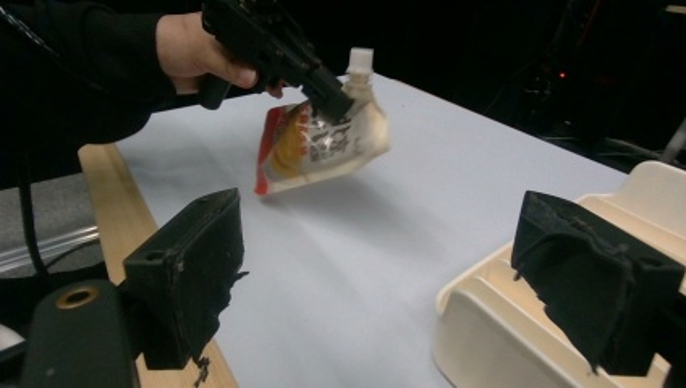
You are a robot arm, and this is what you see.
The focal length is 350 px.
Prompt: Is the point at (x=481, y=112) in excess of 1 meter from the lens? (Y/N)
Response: Y

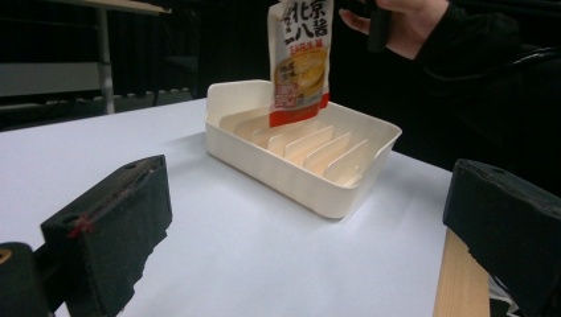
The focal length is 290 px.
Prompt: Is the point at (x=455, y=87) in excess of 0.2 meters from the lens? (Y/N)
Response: Y

